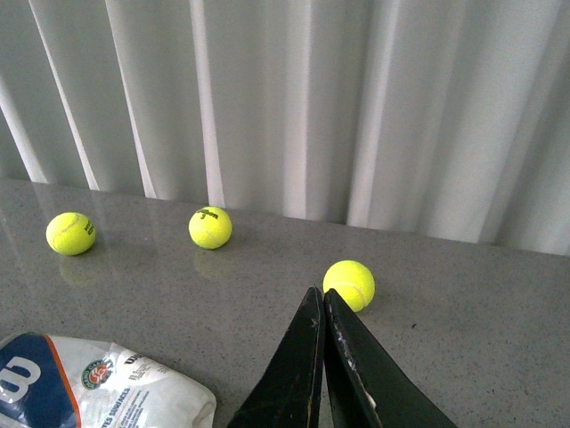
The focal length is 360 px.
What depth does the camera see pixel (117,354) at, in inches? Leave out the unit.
13.5

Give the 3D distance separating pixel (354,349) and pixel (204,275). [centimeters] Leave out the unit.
48.5

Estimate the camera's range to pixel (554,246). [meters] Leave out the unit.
0.606

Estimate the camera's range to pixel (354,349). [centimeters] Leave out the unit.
7.3

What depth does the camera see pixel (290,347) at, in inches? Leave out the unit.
2.9

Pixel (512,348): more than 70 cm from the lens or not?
Nope

